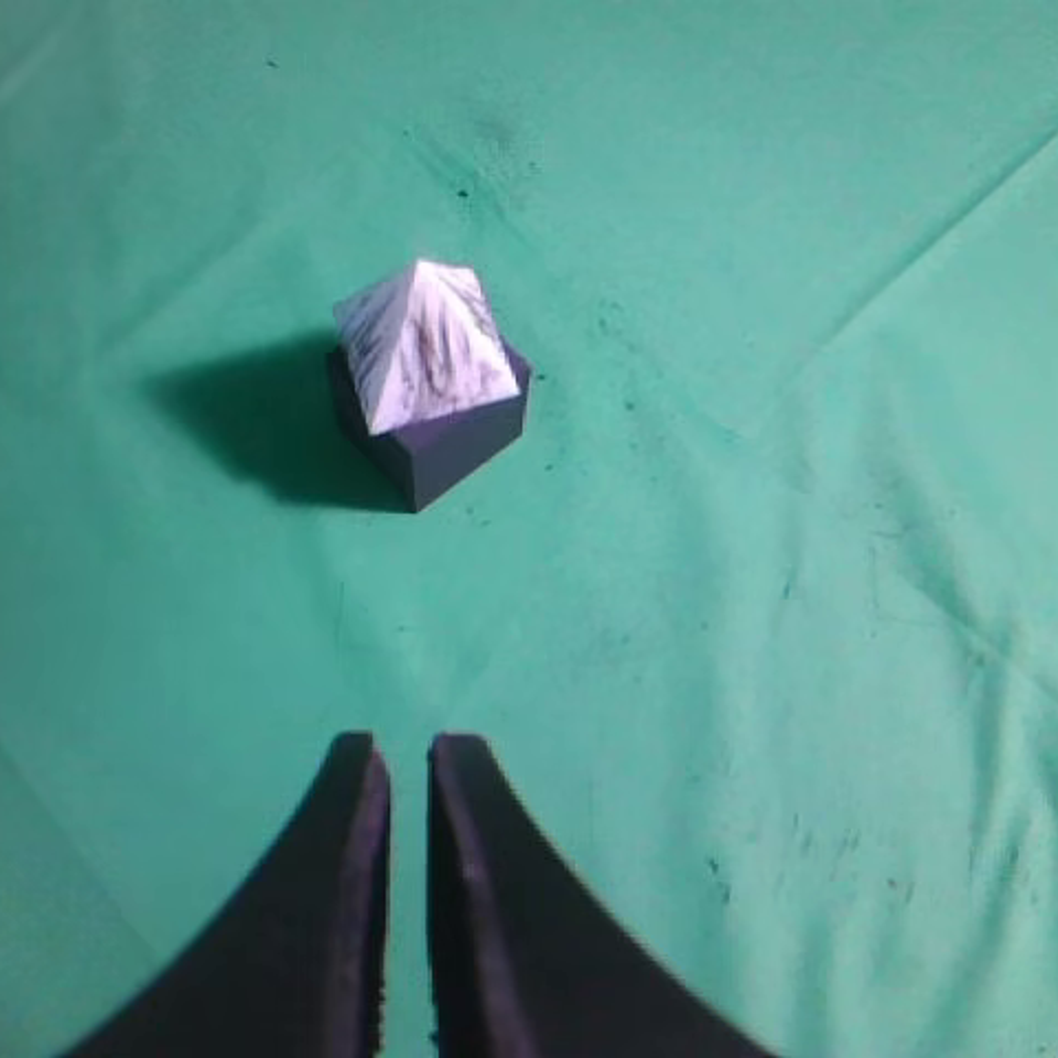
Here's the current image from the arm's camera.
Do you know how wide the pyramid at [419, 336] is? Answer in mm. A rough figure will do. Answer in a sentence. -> The pyramid at [419, 336] is approximately 59 mm in width.
